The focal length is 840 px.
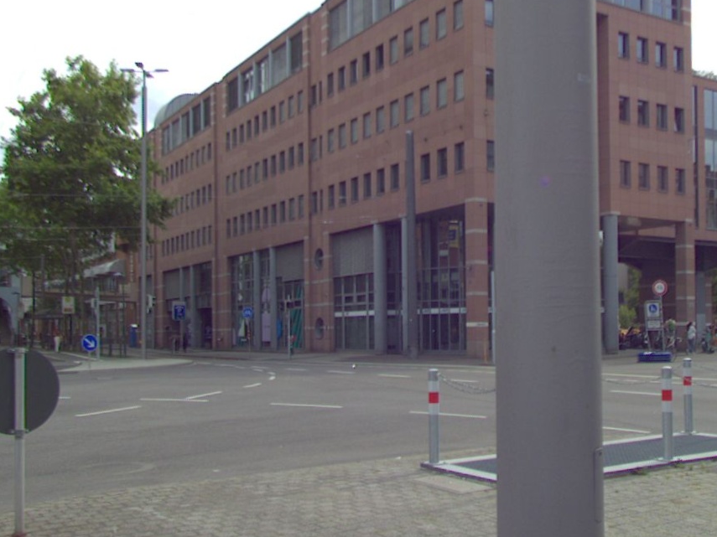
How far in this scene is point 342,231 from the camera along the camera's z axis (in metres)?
47.3

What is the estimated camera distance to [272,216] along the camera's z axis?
185 feet

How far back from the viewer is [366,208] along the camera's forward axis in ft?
147

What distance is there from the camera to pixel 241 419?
13793 millimetres

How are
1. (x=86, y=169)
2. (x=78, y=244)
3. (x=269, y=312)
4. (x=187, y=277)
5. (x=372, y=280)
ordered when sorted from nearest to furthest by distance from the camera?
(x=372, y=280) < (x=86, y=169) < (x=269, y=312) < (x=78, y=244) < (x=187, y=277)

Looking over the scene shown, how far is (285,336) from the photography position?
5468 centimetres

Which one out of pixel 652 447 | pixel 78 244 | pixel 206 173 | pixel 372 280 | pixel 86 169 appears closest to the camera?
pixel 652 447

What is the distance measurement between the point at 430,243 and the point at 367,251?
4.23 metres

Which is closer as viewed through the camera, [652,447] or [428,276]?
[652,447]

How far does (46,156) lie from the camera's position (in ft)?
174

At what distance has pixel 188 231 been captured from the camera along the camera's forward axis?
7093 centimetres

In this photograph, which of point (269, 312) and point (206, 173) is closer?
point (269, 312)

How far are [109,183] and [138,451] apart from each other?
41.0 m

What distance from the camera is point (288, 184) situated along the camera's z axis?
5353 centimetres

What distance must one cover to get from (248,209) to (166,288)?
20904 millimetres

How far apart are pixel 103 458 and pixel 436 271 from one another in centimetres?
3211

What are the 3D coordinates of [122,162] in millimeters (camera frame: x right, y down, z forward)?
(-14674, -6373, 53853)

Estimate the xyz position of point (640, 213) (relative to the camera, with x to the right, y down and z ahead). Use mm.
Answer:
(14339, -2735, 41830)

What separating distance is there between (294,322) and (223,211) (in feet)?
46.6

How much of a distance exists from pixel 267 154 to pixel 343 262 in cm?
1257

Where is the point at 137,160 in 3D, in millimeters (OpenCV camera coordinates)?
(-13373, -6358, 52614)

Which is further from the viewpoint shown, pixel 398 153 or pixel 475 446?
pixel 398 153

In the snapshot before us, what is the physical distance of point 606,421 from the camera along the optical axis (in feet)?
41.4
